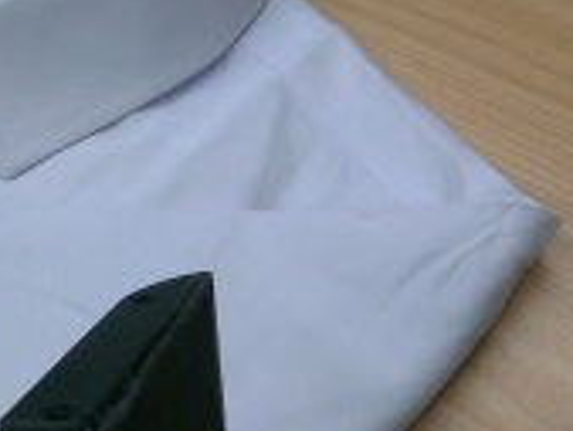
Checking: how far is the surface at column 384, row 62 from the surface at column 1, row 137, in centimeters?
12.3
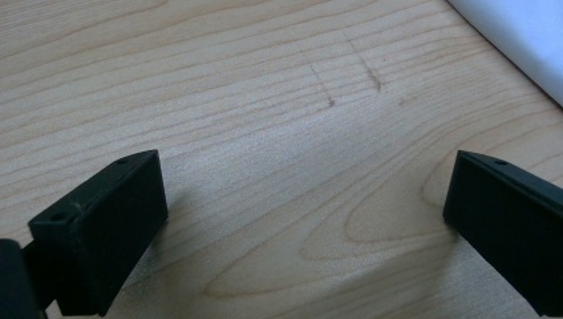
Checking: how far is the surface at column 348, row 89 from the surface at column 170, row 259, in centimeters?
9.0
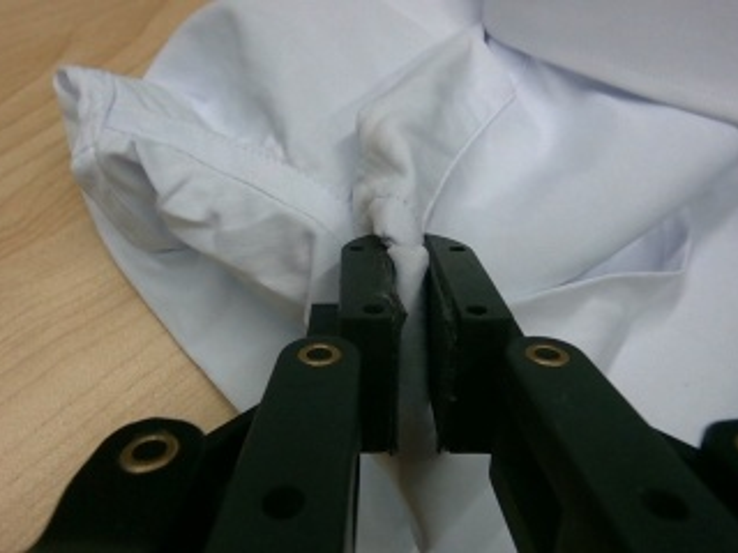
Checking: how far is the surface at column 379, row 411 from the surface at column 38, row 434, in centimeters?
8.9
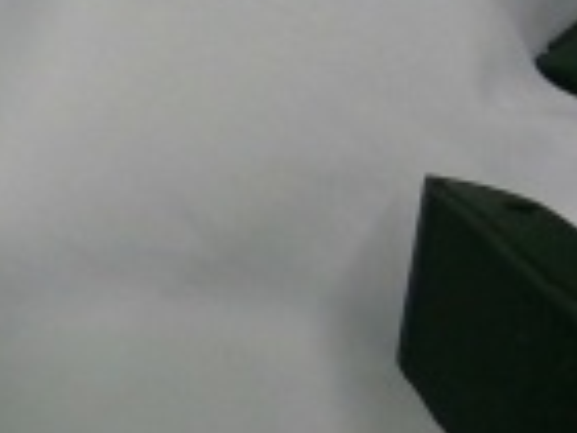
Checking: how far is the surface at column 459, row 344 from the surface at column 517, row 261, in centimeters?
1.3
